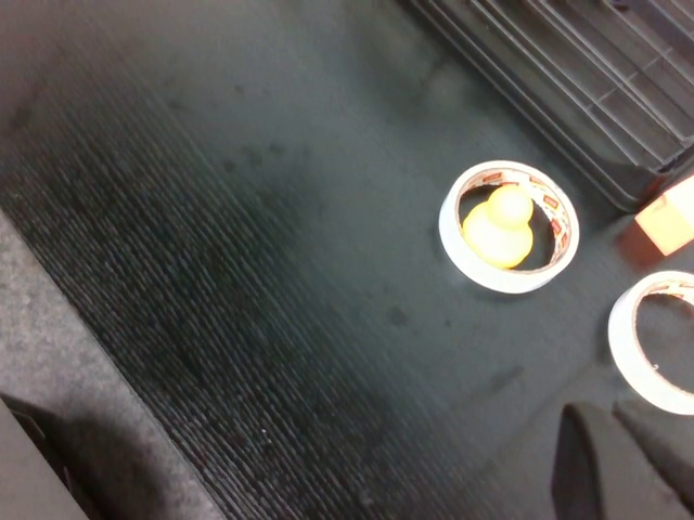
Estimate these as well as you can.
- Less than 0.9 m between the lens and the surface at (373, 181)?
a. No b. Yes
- b.
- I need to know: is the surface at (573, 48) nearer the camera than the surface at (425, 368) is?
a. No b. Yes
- a.
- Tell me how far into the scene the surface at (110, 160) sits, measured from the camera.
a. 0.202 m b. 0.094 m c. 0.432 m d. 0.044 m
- c.
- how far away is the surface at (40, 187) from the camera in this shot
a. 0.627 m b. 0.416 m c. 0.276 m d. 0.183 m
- b.
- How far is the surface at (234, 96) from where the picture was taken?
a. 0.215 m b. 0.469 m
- b.
